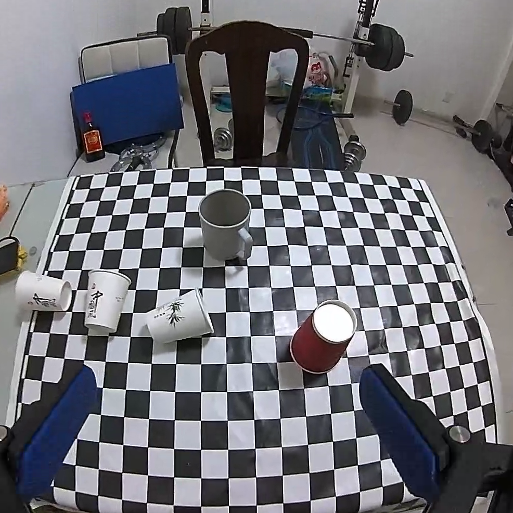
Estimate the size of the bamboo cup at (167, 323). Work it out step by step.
Actual span ≈ 9.8 cm
Edge pixels: (147, 331), (206, 309)
Span in the image = √((206 - 147)² + (331 - 309)²) = 63 px
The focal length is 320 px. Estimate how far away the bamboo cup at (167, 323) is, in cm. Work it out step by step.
Distance from the camera = focal length · actual span / span in the image = 320 · 9.8 / 63 = 49.8 cm
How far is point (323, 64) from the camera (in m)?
1.907
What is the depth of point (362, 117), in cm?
222.6
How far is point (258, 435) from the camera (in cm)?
44.0
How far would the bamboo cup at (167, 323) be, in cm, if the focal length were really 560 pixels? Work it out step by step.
Distance from the camera = focal length · actual span / span in the image = 560 · 9.8 / 63 = 87.1 cm
